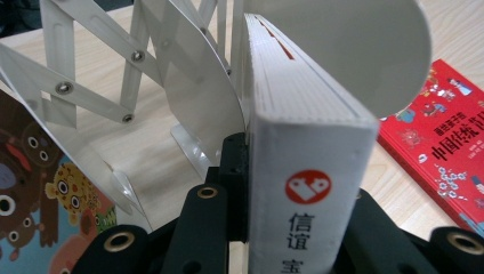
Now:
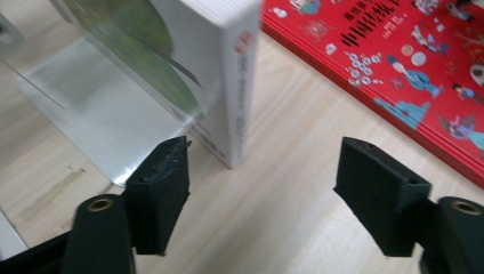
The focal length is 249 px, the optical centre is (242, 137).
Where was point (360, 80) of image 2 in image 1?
[447, 193]
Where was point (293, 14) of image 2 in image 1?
[392, 119]
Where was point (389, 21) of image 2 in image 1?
[474, 143]
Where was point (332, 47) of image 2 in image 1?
[424, 157]
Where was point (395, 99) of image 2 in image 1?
[478, 218]
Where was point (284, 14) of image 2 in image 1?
[385, 118]
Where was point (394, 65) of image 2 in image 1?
[478, 186]
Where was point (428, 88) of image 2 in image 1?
out of view
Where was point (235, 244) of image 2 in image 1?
out of view
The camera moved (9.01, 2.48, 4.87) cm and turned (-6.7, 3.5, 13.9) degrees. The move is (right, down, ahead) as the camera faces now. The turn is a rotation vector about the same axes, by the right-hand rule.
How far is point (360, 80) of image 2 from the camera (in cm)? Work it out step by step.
Same point in image 1: (447, 193)
Lens distortion: small
Corrected for the turn = (447, 193) rotated by (6.7, -3.5, -13.9) degrees = (425, 115)
Disparity in x = 425 - 360 = 65 px
Pixels from centre = 425 - 242 = 183 px
Depth = (focal length * move right - pixels from centre * move ahead) / disparity = (249 * 9.01 - 183 * 4.87) / 65 = (2243.49 - 891.21) / 65 = 1352.28 / 65 = 20.8 cm
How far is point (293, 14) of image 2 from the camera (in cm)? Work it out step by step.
Same point in image 1: (392, 119)
Lens distortion: small
Corrected for the turn = (392, 119) rotated by (6.7, -3.5, -13.9) degrees = (363, 57)
Disparity in x = 363 - 293 = 70 px
Pixels from centre = 363 - 242 = 121 px
Depth = (focal length * move right - pixels from centre * move ahead) / disparity = (249 * 9.01 - 121 * 4.87) / 70 = (2243.49 - 589.27) / 70 = 1654.22 / 70 = 23.6 cm
